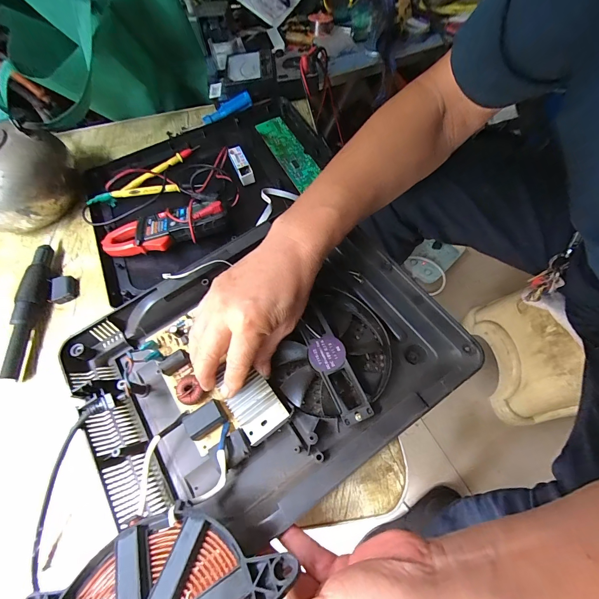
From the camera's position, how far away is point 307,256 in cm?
28.5

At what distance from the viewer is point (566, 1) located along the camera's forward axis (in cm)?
21.2

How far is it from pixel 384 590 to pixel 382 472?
14.2 cm

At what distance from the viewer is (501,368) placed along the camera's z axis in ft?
2.30

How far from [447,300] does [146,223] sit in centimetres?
79.4

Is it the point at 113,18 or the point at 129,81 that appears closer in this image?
the point at 113,18

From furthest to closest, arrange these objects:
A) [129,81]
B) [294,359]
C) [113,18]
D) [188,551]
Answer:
[129,81] > [113,18] > [294,359] > [188,551]

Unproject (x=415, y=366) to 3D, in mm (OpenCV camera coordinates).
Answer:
(120, 70, 326)

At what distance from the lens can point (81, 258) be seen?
44.6 cm

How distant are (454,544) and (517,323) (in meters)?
0.60

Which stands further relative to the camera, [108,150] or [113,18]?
[108,150]

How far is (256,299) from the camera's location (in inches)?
10.22

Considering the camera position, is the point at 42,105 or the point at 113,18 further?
the point at 42,105

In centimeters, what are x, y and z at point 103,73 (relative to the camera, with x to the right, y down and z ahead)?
(-31.3, -36.1, 50.0)

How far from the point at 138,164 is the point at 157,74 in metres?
0.19

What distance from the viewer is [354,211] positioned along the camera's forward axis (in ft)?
1.01

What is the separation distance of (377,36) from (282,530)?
0.83 m

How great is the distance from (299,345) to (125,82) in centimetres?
54.6

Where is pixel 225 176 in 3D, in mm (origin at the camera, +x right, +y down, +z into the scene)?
(-110, -183, 465)

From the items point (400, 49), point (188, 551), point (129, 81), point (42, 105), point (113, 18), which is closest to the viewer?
point (188, 551)

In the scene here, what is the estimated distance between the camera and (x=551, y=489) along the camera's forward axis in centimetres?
31.4

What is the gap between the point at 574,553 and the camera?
17.5cm

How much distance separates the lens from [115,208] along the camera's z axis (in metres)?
0.49
